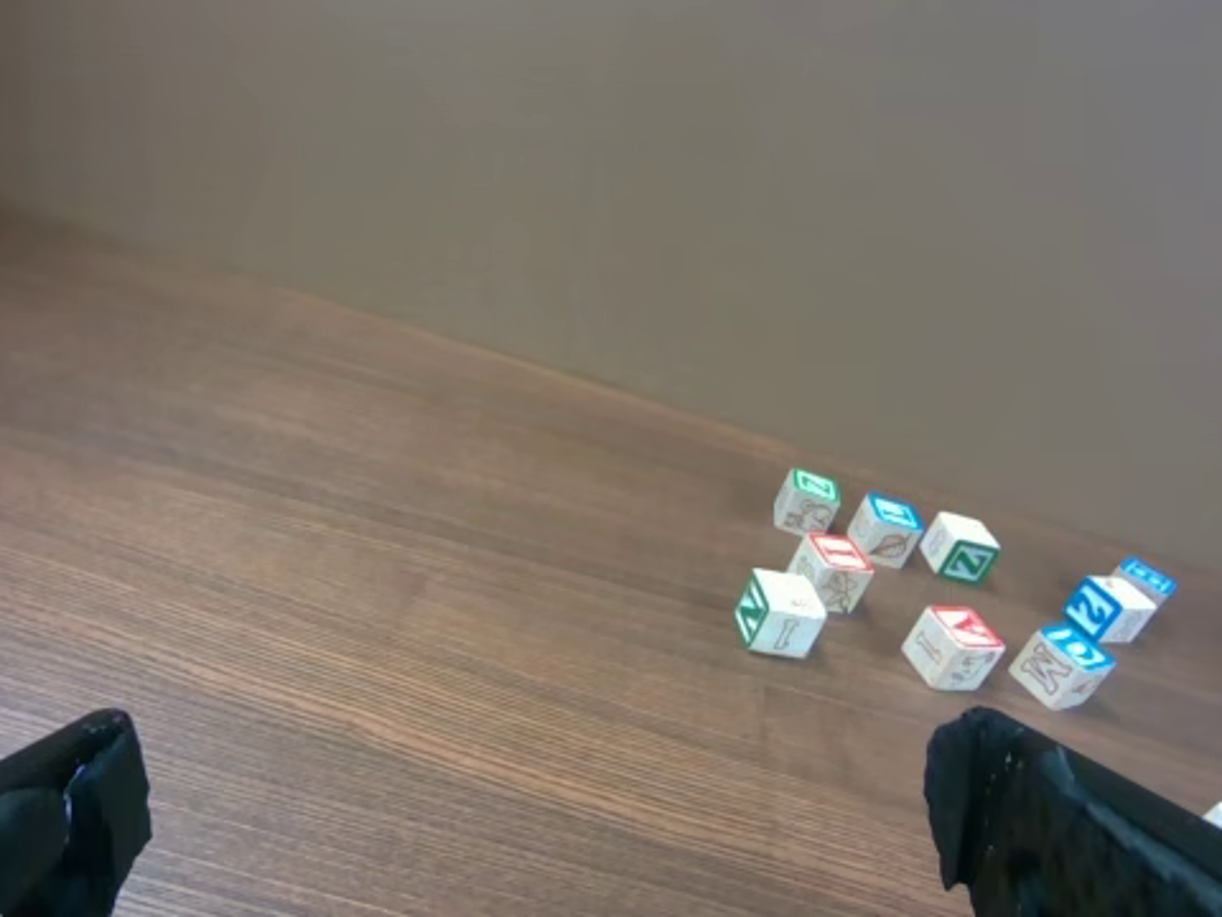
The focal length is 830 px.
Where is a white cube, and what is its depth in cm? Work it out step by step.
Location: (953, 648)
Endpoints: (923, 675), (979, 619)
Size in the image = √((979 − 923)² + (675 − 619)²) = 79 px
Physical size ≈ 4.0 cm
Distance from the camera = focal length × physical size ÷ size in the image = 830 × 4.0 ÷ 79 = 42.0 cm
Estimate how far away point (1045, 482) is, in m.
0.62
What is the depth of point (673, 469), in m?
0.54
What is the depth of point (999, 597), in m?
0.51
